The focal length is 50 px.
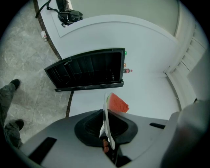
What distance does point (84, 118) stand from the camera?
0.06 metres

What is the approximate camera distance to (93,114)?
75 mm

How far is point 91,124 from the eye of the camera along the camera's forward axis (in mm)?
63

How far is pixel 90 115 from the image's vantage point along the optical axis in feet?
0.23

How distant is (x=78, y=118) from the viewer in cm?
5.8

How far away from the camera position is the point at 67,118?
0.05 meters

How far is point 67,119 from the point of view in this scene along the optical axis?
4.9 cm

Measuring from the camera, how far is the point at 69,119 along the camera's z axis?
5.1 cm

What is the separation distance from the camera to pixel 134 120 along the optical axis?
0.166 feet
